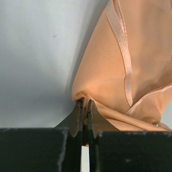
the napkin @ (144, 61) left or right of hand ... Right
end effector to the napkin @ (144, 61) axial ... 7.8 centimeters
